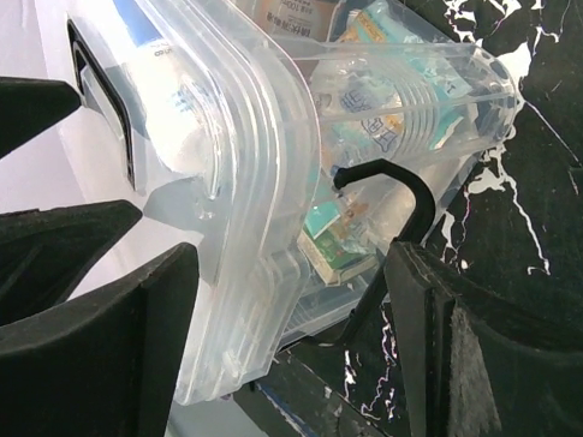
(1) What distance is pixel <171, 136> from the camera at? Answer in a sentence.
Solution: From where the picture was taken, pixel <171, 136> is about 15.2 cm away.
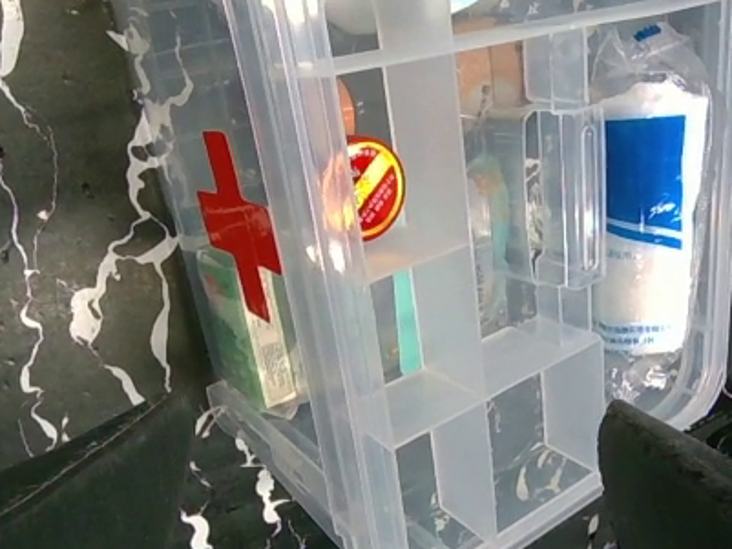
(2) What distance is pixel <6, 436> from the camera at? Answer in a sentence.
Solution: From where the picture was taken, pixel <6, 436> is about 25.0 cm away.
